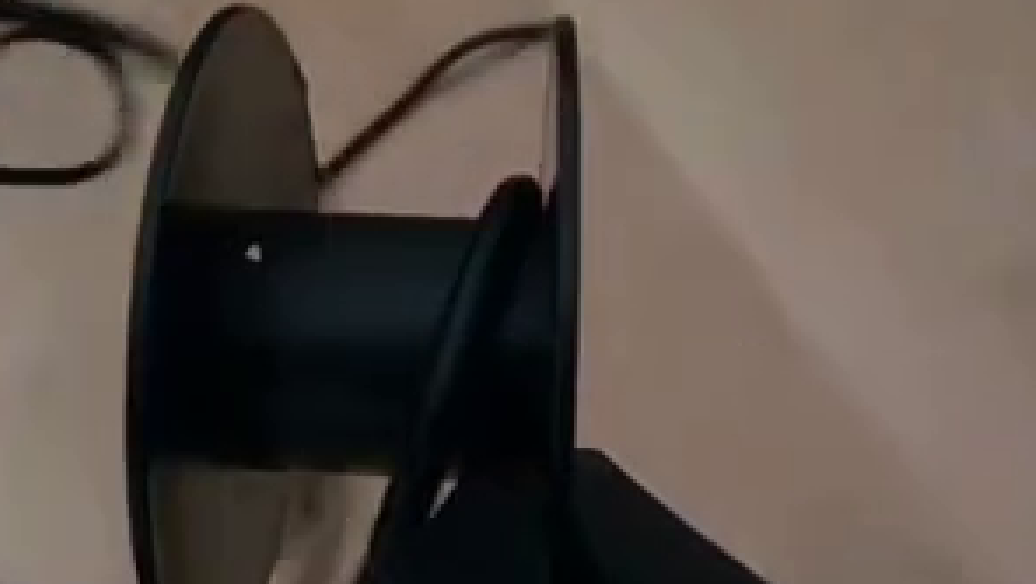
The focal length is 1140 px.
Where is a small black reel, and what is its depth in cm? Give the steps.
Position in the image: (355, 340)
Endpoints: (132, 336), (576, 350)
Size in the image = sqrt((576 - 132)^2 + (350 - 336)^2) = 444 px
Real size: about 4.2 cm
Distance from the camera = focal length * real size / size in the image = 1140 * 4.2 / 444 = 10.8 cm
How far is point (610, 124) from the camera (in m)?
0.345
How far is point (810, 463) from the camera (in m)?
0.280
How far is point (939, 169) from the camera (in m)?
0.298
